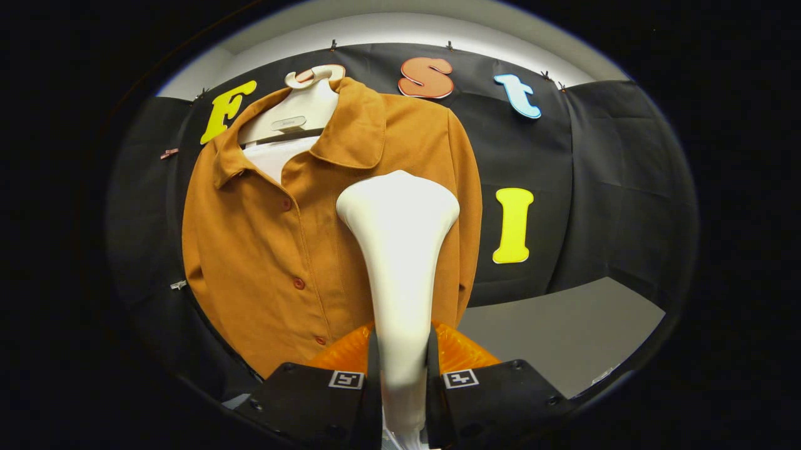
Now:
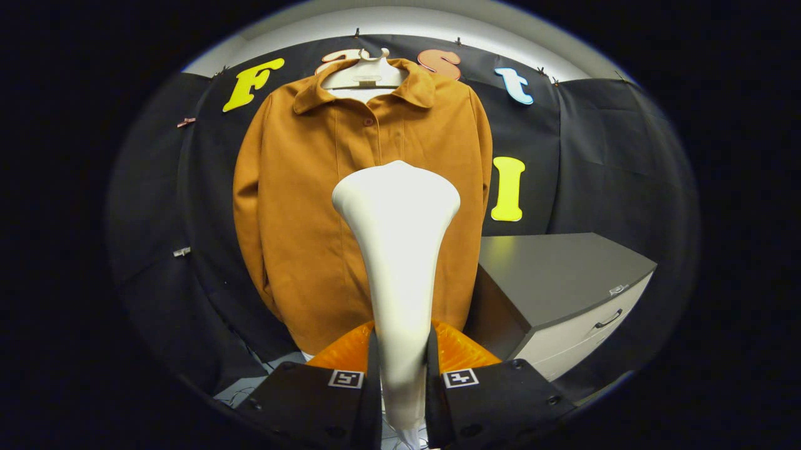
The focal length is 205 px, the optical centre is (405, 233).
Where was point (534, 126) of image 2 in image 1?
[543, 145]
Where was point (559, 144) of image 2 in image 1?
[571, 164]
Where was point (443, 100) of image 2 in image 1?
[398, 147]
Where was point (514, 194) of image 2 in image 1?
[520, 230]
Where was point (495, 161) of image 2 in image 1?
[498, 195]
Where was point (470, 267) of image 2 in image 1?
hidden
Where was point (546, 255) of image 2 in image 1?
[541, 343]
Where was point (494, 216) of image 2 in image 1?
[496, 259]
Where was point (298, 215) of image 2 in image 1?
[242, 311]
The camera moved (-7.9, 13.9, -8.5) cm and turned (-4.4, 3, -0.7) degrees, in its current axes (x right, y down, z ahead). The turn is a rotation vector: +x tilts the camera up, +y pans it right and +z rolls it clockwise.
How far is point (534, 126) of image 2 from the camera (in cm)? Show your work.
Same point in image 1: (543, 145)
Lens distortion: too large to triangulate
Estimated depth: about 71.0 cm
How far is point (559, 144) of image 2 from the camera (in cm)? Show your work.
Same point in image 1: (571, 164)
Lens distortion: too large to triangulate
Estimated depth: about 75.7 cm
